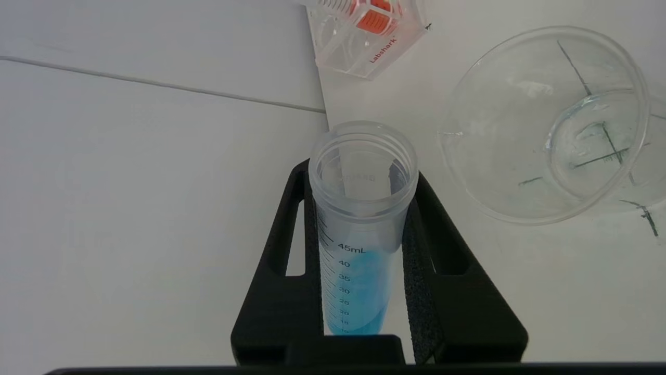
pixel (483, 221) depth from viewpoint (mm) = 275
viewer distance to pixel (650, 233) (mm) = 188
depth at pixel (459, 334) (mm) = 64
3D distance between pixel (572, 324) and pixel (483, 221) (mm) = 90
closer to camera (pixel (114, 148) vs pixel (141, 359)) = pixel (141, 359)
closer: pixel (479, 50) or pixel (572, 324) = pixel (572, 324)
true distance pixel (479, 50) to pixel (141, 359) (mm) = 377
